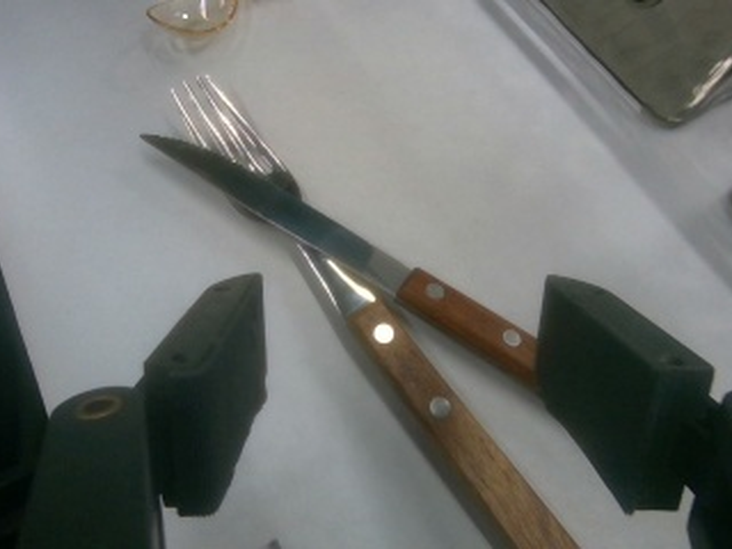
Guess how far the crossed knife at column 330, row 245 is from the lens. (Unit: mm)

164 mm, roughly.

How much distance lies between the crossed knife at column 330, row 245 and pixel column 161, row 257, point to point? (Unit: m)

0.06 m or so.

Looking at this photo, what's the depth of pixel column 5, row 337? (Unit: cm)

I'd estimate 18 cm.

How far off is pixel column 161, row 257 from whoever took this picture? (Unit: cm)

Around 17 cm.

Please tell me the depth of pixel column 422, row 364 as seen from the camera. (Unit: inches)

6 in.

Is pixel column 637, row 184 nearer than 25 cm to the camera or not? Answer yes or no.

Yes.

